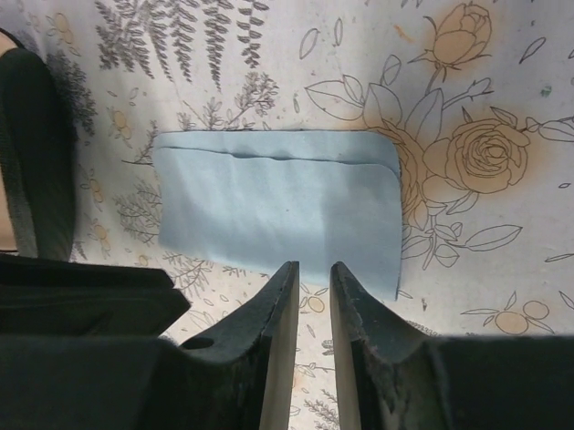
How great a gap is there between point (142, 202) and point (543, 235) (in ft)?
0.69

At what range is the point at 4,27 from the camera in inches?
10.12

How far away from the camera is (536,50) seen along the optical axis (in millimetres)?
112

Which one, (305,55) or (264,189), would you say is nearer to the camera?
(305,55)

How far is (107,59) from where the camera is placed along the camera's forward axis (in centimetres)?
21.6

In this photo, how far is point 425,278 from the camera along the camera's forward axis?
160 mm

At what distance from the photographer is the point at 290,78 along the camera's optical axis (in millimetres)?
161

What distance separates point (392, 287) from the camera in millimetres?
170

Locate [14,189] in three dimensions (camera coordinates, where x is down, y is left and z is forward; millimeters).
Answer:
(-14, 144, 219)

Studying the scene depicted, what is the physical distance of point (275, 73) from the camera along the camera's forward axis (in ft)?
0.54

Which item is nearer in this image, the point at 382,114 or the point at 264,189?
the point at 382,114

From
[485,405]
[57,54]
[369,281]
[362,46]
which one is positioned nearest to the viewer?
[485,405]

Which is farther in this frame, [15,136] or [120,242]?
[120,242]

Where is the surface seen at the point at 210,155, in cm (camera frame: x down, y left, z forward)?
(-3.0, 3.8, 20.1)

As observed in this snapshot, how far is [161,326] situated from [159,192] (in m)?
0.08

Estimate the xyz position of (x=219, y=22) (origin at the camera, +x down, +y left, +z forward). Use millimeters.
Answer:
(-82, 28, 170)

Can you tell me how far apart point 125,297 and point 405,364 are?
0.527 feet

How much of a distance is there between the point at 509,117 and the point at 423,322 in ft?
0.30

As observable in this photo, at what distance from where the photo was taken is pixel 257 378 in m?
0.06

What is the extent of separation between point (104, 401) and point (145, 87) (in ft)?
0.67

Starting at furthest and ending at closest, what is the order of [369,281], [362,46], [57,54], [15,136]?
[57,54] → [15,136] → [369,281] → [362,46]

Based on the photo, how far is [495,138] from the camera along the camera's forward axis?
0.13 meters

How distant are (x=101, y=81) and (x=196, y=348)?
20.2 cm
